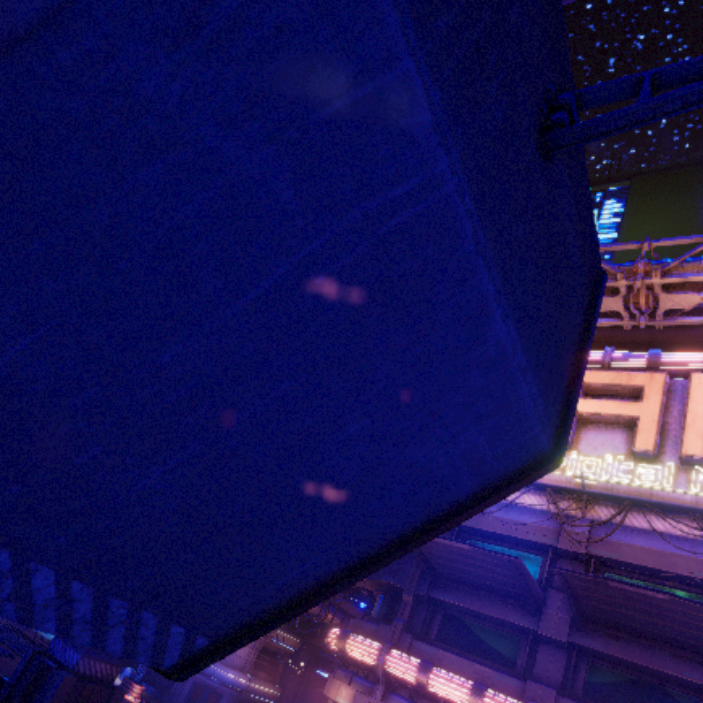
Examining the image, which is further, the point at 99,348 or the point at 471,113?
the point at 471,113

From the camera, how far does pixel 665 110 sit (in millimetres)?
4129

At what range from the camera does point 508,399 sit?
4.52 meters

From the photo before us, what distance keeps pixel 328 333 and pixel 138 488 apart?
1.87 metres

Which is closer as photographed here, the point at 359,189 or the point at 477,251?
the point at 359,189

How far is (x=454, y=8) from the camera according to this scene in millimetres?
3117

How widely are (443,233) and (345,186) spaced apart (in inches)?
29.3

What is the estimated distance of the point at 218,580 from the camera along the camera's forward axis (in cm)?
472

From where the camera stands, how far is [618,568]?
17262 millimetres

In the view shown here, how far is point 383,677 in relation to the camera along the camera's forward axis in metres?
17.0

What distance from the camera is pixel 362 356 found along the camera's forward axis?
373 centimetres

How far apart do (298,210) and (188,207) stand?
1.96 feet

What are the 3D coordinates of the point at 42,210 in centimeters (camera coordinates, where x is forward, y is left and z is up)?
(257, 153, 68)

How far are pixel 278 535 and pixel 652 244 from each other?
20385 millimetres

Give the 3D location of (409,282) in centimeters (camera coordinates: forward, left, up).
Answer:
(350, -37, 44)

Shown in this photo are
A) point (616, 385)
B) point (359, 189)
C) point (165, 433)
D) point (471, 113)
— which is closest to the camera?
point (359, 189)

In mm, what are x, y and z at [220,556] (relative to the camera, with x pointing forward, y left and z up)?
(4519, 1207, -1891)

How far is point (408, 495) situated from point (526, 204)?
2716 mm

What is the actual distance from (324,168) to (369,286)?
81 cm

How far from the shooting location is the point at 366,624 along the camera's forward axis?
63.6 ft

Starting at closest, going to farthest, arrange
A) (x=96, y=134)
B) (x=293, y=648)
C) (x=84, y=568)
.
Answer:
(x=96, y=134)
(x=84, y=568)
(x=293, y=648)

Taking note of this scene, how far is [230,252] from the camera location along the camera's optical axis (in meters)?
3.00

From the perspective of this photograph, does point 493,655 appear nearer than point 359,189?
No
